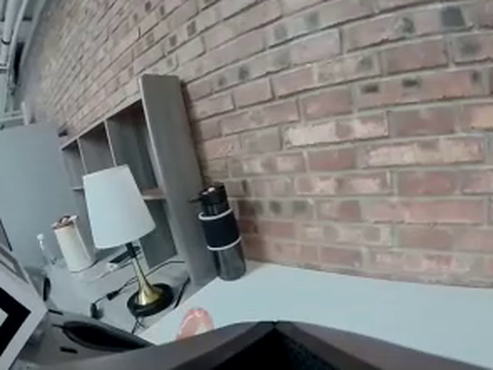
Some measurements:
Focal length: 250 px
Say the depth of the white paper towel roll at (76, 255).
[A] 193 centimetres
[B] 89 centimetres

B

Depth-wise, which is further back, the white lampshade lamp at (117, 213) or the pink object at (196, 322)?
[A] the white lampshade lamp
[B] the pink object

A

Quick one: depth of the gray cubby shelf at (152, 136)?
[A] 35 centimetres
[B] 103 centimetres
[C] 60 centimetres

C

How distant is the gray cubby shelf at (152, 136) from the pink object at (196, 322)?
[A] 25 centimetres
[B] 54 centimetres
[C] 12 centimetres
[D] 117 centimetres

B

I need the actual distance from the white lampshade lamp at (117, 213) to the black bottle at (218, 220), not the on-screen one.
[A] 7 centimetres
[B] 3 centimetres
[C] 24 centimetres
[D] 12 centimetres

C

